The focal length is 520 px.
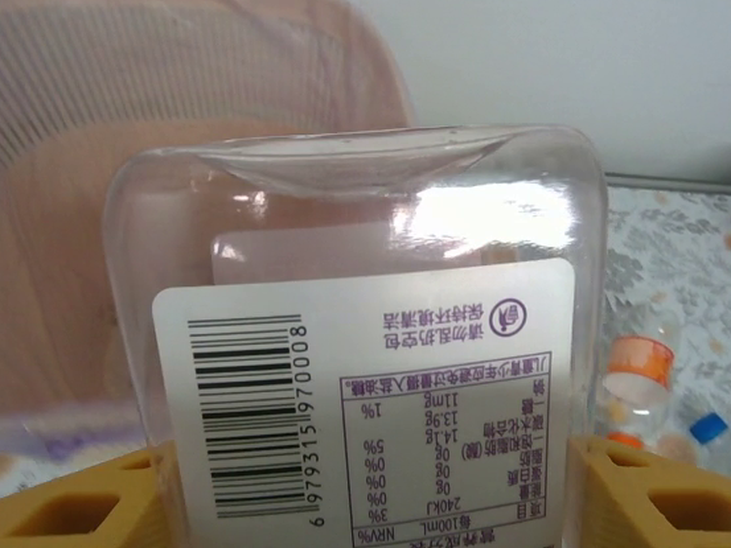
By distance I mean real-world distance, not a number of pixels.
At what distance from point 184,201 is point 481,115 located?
609mm

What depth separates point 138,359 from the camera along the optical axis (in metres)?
0.065

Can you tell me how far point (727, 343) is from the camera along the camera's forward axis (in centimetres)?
56.6

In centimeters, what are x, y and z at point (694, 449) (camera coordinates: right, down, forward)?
(32.4, 17.3, 50.3)

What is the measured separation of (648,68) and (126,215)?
64.6 centimetres

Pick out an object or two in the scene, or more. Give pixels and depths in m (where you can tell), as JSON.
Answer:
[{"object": "bin", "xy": [49, 152], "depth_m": 0.303}, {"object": "clear bottle", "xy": [354, 258]}]

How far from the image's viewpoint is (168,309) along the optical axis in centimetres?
6.2

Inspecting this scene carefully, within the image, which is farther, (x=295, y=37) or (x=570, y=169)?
(x=295, y=37)

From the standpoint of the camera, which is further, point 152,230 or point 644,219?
point 644,219

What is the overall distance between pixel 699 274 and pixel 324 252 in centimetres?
67.9

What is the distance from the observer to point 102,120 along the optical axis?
1.016ft

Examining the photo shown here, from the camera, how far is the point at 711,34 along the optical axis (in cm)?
52.9

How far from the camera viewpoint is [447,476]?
2.67 inches

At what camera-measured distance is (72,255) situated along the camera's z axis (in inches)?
14.44

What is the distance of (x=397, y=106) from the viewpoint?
267mm

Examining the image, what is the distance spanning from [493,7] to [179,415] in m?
0.535

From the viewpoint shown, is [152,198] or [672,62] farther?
[672,62]

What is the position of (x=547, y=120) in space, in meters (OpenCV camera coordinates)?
(0.223, -0.187, 0.629)
